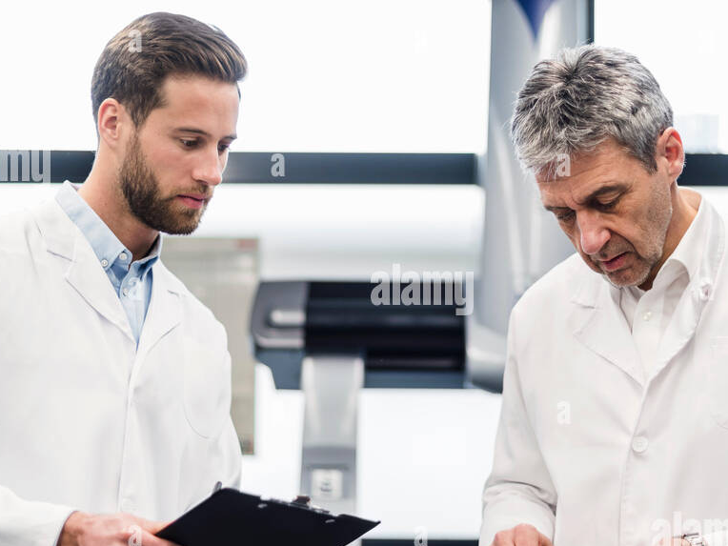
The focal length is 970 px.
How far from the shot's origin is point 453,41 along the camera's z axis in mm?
2619

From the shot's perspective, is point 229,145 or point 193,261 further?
point 193,261

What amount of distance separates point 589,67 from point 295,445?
6.36ft

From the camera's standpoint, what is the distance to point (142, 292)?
1.40 metres

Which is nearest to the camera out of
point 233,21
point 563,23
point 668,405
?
point 668,405

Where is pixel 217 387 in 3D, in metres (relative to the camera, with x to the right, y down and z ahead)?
(-0.21, 0.17, 1.42)

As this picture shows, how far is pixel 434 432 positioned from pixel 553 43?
126cm

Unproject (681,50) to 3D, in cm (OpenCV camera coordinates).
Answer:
(84, -59, 254)

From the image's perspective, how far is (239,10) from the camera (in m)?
2.59

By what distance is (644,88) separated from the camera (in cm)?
130

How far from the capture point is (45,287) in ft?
4.24

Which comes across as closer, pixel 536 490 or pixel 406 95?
pixel 536 490

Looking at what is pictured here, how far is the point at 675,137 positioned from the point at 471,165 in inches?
72.5

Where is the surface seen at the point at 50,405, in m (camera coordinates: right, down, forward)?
(-0.39, 0.17, 1.22)

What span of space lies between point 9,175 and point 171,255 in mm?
511

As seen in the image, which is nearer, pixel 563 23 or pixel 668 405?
pixel 668 405

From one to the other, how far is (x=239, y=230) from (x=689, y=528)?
216cm

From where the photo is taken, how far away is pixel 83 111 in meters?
2.31

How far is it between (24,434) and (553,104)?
31.5 inches

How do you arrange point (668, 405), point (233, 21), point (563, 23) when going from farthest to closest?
point (563, 23) → point (233, 21) → point (668, 405)

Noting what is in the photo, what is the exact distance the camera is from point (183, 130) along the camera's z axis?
1.39 meters

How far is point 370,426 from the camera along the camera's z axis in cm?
313

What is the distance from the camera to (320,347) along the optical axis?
104 inches
